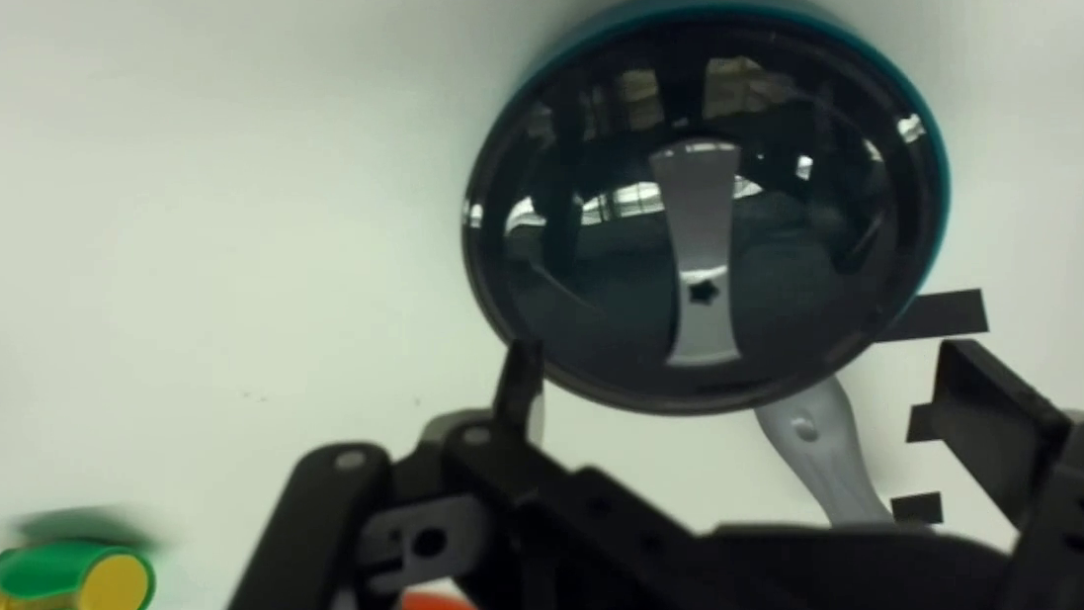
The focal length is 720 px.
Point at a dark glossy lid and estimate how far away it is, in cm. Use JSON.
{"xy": [708, 202], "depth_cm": 17.2}
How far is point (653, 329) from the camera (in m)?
0.195
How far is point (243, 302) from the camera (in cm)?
23.4
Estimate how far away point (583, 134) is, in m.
0.168
